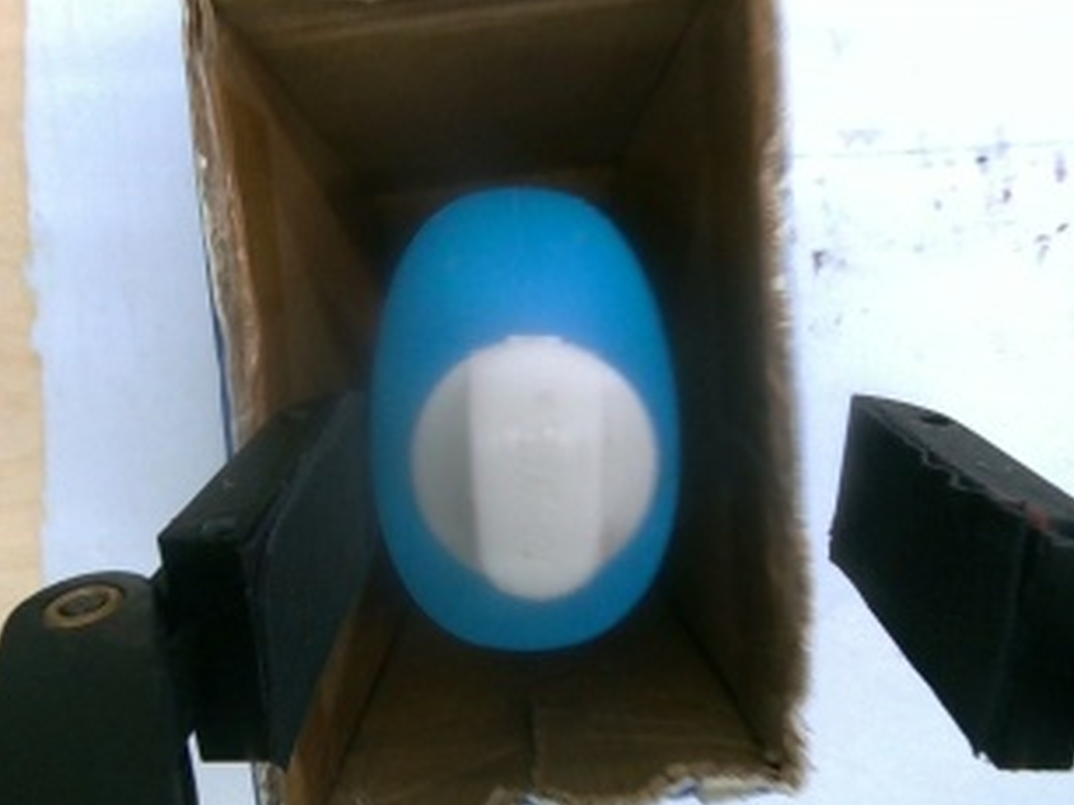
To put the white cap at pixel (537,442) at the box at pixel (407,85), which way in the frame must it move? Answer with up or down. Answer: up
Is a finger opening of 17 millimeters too small for the white cap at pixel (537,442)? Answer yes or no. Answer: yes
Depth relative to the camera, the box at pixel (407,85) vs the white cap at pixel (537,442): closer or farther? Answer: farther
